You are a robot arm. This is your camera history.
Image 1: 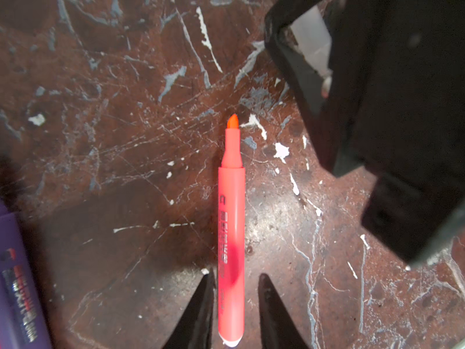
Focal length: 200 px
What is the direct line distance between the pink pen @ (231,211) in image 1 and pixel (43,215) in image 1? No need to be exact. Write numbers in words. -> ten centimetres
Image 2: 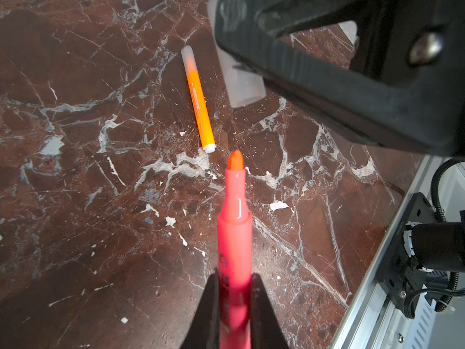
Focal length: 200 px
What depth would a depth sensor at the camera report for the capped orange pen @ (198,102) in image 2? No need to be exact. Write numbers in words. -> twenty-four centimetres
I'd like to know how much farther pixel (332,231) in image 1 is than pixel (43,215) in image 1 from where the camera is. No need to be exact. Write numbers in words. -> three centimetres
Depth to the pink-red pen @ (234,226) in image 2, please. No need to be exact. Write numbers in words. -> eight centimetres
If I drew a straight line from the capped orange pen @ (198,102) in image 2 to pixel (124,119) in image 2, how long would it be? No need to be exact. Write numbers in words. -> eight centimetres
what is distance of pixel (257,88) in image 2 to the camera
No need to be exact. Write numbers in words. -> eight centimetres
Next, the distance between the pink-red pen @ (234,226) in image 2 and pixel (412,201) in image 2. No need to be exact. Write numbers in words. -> forty-one centimetres
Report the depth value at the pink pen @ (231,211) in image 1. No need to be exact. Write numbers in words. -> ten centimetres
